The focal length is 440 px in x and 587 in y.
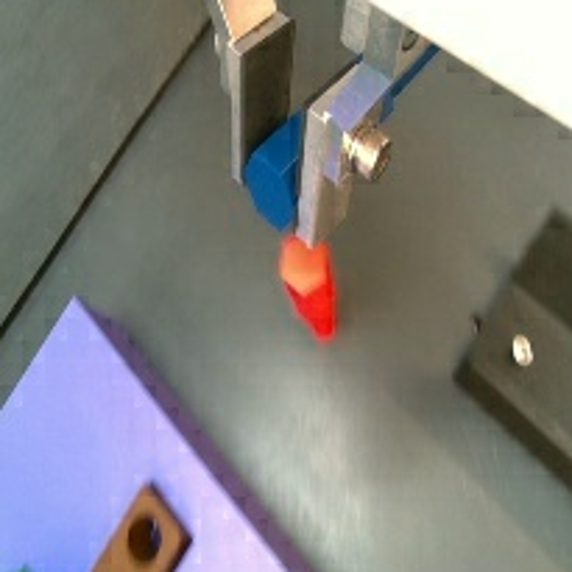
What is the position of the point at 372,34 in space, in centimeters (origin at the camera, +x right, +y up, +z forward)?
(2.2, 4.9, 11.4)

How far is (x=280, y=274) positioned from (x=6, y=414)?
0.185 m

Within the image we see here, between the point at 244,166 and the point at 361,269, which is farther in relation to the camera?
the point at 361,269

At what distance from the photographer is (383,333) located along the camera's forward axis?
0.285 meters

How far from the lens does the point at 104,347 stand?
0.256 m

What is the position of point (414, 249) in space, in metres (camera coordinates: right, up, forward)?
(0.084, 0.018, 0.294)

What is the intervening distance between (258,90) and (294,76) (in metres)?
0.211

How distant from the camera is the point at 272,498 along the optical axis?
27.4 centimetres

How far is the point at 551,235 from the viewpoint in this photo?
0.251m

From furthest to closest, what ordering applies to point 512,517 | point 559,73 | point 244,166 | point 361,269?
1. point 361,269
2. point 512,517
3. point 244,166
4. point 559,73

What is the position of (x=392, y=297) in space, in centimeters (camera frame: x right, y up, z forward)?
(6.9, -0.5, 28.9)

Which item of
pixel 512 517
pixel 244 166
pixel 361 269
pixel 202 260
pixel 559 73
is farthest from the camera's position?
pixel 202 260

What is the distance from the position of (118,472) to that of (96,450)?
1.7 cm

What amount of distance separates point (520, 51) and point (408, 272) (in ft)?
0.754

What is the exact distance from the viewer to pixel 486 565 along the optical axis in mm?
249

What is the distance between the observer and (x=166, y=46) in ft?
1.123

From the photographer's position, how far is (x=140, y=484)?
23.5 cm

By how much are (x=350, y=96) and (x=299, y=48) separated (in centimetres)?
24.5

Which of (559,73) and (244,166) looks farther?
(244,166)

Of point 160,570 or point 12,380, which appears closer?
point 160,570

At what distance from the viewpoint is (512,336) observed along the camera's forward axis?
0.874 ft

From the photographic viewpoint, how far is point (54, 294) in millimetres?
331

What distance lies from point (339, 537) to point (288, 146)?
191 mm
